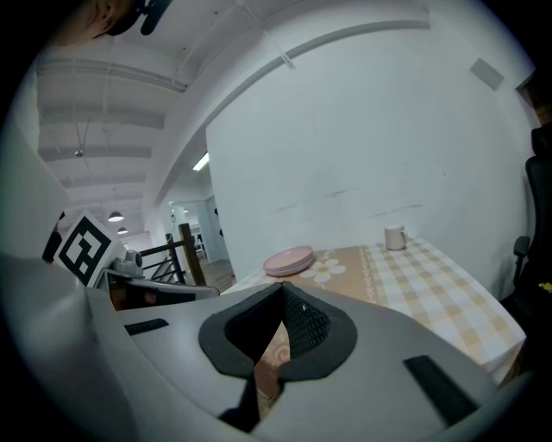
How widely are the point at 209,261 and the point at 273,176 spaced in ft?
15.597

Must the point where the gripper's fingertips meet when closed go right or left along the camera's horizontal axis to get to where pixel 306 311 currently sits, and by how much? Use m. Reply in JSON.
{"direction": "right", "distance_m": 0.022}

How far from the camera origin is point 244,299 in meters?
0.071

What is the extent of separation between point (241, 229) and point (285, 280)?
65.2 centimetres

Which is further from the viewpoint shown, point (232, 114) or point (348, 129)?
point (232, 114)

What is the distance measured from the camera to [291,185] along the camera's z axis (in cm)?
75.0

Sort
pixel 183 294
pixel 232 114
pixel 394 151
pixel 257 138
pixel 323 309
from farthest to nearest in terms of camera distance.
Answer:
pixel 232 114
pixel 257 138
pixel 394 151
pixel 183 294
pixel 323 309

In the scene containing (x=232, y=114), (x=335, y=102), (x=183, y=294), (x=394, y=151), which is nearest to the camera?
(x=183, y=294)

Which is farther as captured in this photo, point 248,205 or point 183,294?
point 248,205

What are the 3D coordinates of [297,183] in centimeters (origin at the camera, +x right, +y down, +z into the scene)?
(9.8, -20.1, 72.7)

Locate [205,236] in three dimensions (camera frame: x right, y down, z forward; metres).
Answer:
(-2.738, 0.669, 4.325)

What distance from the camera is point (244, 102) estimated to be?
84.3 centimetres

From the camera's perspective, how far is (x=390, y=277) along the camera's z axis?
0.289m

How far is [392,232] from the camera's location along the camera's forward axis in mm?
415

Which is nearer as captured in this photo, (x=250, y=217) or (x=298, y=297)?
(x=298, y=297)

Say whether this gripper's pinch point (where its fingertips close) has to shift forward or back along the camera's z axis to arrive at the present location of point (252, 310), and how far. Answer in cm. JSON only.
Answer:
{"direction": "back", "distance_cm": 4.4}

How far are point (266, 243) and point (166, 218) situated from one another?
14.596 feet

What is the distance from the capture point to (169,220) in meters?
3.524

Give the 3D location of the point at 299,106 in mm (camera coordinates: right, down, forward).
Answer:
(114, -682, 644)

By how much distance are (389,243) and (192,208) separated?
5.095m

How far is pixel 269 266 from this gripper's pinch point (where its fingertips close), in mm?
556

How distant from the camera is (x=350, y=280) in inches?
14.01

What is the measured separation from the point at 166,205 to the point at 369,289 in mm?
5157

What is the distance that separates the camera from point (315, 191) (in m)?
0.684

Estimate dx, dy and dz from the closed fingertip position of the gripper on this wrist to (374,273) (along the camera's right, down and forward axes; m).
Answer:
(0.303, 0.120, 0.235)

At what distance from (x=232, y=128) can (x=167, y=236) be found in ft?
10.263

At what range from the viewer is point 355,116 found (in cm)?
51.2
